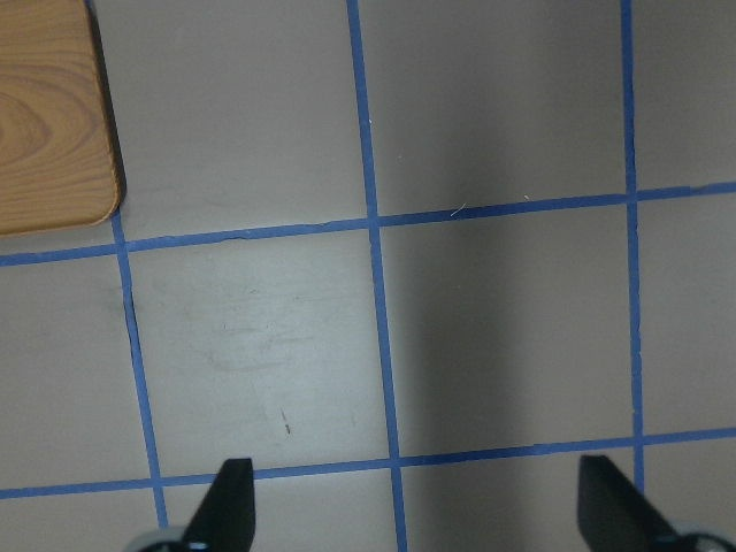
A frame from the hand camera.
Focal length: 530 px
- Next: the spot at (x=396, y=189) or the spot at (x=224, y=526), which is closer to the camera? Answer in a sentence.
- Of the spot at (x=396, y=189) and the spot at (x=224, y=526), the camera is closer to the spot at (x=224, y=526).
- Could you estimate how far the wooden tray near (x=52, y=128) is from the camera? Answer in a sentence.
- In camera coordinates, the wooden tray near (x=52, y=128) has a depth of 487 mm.
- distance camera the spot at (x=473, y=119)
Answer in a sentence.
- From the lens, the spot at (x=473, y=119) is about 485 mm away.
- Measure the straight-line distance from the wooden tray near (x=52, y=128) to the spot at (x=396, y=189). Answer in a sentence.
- The segment joining the wooden tray near (x=52, y=128) and the spot at (x=396, y=189) has a length of 321 mm.
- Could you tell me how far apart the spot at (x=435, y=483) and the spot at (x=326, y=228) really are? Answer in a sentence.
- As the crow flies, the spot at (x=435, y=483) to the spot at (x=326, y=228) is 275 mm.
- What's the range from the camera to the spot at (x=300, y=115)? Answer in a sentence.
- Seen from the camera, the spot at (x=300, y=115) lies at a depth of 486 mm.
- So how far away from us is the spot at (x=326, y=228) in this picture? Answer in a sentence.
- From the viewpoint of this photo, the spot at (x=326, y=228) is 499 mm away.
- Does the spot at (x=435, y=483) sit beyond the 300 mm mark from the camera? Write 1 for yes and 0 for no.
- 1
